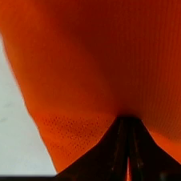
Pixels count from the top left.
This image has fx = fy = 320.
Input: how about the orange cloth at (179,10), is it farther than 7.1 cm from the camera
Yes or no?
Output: yes
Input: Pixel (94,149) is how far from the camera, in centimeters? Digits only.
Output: 10.2
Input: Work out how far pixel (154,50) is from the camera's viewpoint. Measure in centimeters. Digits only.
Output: 10.8
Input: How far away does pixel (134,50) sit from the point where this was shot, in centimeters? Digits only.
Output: 10.9
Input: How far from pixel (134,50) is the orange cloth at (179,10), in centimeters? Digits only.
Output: 2.2
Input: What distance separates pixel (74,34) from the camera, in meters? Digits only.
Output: 0.103
